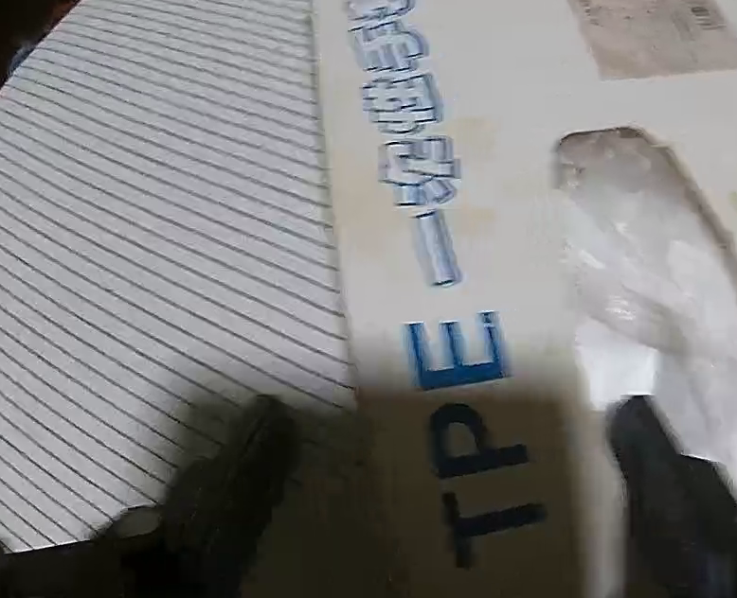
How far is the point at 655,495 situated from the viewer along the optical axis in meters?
0.087

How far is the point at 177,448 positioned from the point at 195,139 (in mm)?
78

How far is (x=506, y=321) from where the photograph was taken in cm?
12.2

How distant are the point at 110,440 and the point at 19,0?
63.2 cm

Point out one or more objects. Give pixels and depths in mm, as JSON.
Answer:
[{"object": "white TPE glove box", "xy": [548, 212], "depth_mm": 130}]

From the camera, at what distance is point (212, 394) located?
0.122m

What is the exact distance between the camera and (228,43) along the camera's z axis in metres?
0.158

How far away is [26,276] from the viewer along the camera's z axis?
13.6 cm

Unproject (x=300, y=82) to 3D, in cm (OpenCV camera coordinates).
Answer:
(-1.9, -5.8, 15.0)

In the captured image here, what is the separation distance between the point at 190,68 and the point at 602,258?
12.4 centimetres

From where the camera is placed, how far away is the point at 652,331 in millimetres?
117

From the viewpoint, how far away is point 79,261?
0.136 meters

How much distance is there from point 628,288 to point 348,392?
6.5cm

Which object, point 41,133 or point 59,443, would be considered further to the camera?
point 41,133

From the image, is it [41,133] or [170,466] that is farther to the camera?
[41,133]

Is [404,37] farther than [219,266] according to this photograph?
Yes

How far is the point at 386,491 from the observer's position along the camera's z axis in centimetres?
11.2

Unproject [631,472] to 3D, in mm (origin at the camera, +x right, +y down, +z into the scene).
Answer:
(48, 33, 98)
